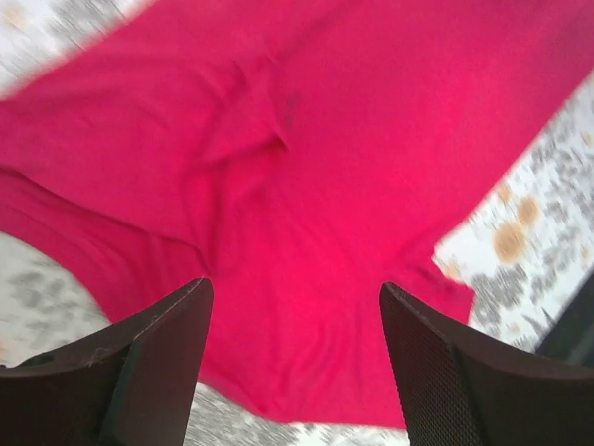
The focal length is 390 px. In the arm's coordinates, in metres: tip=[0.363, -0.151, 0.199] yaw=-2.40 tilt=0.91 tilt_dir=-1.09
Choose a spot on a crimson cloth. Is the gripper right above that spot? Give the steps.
Crimson cloth: pixel (287, 151)
Where the gripper would land: (227, 262)
Offset right in the picture ≈ 0.051 m
Offset up in the picture ≈ 0.094 m
Picture right, in the arm's axes = (cos(yaw), sin(yaw)) = (cos(-2.40), sin(-2.40)) = (-0.737, -0.675)
Picture up, in the arm's axes = (-sin(yaw), cos(yaw)) = (0.675, -0.737)
Move = offset right × picture right + offset up × picture up = 0.051 × (-0.737, -0.675) + 0.094 × (0.675, -0.737) = (0.026, -0.104) m
New position = tip + move = (0.363, -0.151) + (0.026, -0.104) = (0.389, -0.255) m
Length of the move = √(0.026² + (-0.104)²) = 0.107 m
Lined up (within 0.02 m)? 0.107 ≥ 0.02, so no
